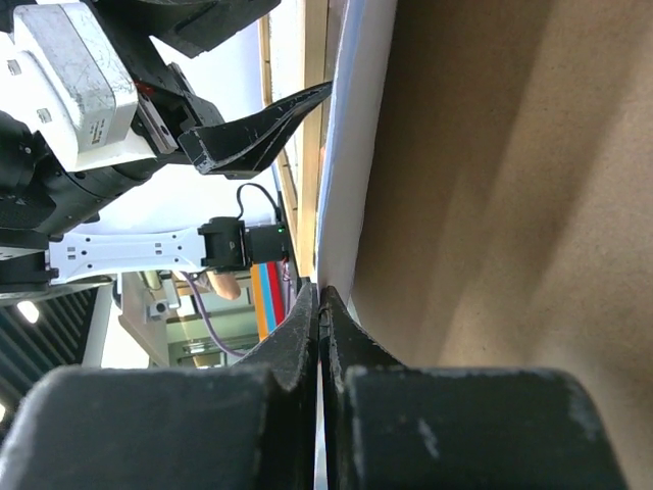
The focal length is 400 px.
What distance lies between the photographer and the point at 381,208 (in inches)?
8.55

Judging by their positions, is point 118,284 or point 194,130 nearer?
point 194,130

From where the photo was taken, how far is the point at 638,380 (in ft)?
0.26

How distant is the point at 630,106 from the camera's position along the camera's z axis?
2.90 inches

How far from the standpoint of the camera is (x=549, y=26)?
8.9 centimetres

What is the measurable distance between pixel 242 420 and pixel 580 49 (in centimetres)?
9.5

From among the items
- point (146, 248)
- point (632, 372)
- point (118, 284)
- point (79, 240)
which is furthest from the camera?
point (118, 284)

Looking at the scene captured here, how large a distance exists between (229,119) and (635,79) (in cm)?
83.6

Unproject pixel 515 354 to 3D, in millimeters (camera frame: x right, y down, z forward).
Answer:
(56, 32, 117)

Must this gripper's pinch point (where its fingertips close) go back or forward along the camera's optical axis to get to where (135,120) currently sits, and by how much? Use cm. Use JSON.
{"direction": "forward", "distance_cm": 4.5}

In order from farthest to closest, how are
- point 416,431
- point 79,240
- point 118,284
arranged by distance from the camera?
point 118,284 → point 79,240 → point 416,431

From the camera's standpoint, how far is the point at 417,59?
0.15 metres

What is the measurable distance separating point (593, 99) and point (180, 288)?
1137 millimetres

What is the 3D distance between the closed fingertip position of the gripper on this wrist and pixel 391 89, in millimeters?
101

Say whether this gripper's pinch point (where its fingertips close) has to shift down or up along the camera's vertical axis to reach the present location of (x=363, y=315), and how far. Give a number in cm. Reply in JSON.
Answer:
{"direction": "down", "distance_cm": 3.1}

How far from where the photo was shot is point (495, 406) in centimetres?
3.2

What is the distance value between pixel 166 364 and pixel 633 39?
1.30 m

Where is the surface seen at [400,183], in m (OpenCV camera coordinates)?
(0.035, -0.029, 0.186)

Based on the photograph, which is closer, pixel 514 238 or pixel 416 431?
pixel 416 431

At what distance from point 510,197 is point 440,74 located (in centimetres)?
5.6

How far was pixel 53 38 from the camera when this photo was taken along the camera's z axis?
0.452 feet

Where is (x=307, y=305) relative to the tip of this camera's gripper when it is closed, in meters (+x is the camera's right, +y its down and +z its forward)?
(-0.003, 0.000, -0.028)

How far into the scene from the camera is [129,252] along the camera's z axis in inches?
21.38

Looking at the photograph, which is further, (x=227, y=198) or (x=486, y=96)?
(x=227, y=198)

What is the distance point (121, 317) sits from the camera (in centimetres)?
89.1

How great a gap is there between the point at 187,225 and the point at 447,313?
919 millimetres

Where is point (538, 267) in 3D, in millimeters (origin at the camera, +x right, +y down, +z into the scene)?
(55, 6, 103)
